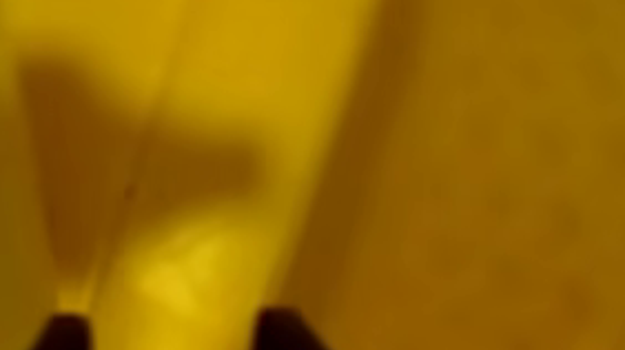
Q1. Which lies at a shorter distance from the camera: the point at [318, 23] or the yellow basket at pixel [566, 136]?
A1. yellow basket at pixel [566, 136]

Q2. Less than 4 inches from the camera: is that where the point at [484, 91] is? Yes or no?
A2. No.

Q3. Let me know the depth of the point at [120, 67]. (in inches) Number only.
A3. 8.4

